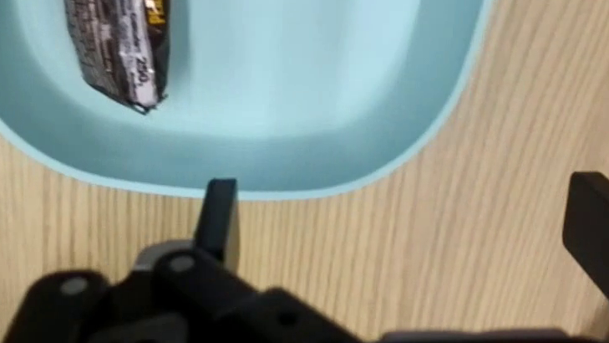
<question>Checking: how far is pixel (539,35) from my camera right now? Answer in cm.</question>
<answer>It's 25.6 centimeters away.</answer>
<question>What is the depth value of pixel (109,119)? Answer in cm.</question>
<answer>Roughly 23.9 centimeters from the viewpoint.</answer>
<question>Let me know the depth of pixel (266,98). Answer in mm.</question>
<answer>Its depth is about 248 millimeters.</answer>
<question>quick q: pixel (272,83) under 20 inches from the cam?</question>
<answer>Yes.</answer>
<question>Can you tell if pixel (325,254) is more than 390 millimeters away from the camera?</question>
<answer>No.</answer>
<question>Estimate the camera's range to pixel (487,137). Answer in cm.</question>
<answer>Roughly 27.2 centimeters from the viewpoint.</answer>
